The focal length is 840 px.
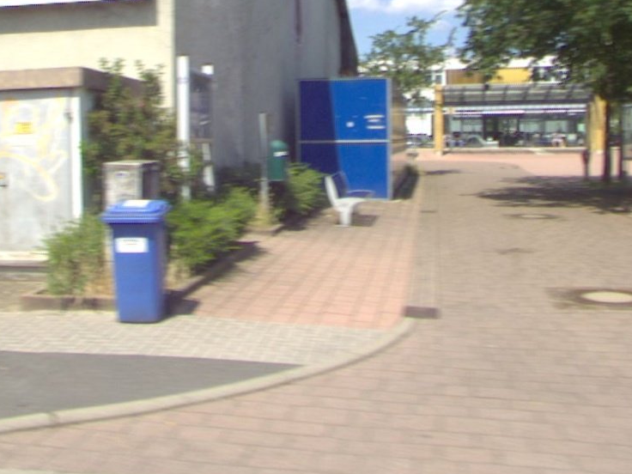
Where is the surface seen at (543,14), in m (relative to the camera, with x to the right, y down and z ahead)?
(4.26, -4.06, 16.31)

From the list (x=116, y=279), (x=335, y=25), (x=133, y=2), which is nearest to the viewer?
(x=116, y=279)

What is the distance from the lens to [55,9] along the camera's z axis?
35.1 feet

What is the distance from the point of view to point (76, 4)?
10.7 m

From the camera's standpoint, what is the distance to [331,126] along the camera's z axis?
720 inches

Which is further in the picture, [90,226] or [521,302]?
[521,302]

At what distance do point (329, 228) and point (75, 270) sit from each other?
20.4 feet

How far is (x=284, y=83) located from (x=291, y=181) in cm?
626

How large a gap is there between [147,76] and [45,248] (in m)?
2.31

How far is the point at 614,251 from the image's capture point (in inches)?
451

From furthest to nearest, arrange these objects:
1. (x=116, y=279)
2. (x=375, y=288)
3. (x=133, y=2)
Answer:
(x=133, y=2)
(x=375, y=288)
(x=116, y=279)

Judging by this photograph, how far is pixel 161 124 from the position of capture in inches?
354

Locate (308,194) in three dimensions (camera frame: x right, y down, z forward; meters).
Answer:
(-0.15, -0.71, 14.51)

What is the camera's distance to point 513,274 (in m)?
9.77

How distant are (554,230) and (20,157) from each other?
854 centimetres

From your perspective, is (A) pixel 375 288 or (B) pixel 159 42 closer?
(A) pixel 375 288

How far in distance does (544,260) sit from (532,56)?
29.3 feet

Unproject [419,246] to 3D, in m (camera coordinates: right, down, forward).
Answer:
(1.40, 0.10, 12.17)

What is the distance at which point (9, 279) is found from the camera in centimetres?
874

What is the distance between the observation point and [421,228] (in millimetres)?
14202

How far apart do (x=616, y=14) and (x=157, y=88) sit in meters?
8.59

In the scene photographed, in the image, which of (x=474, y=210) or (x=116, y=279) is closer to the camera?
(x=116, y=279)

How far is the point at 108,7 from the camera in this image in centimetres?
1060
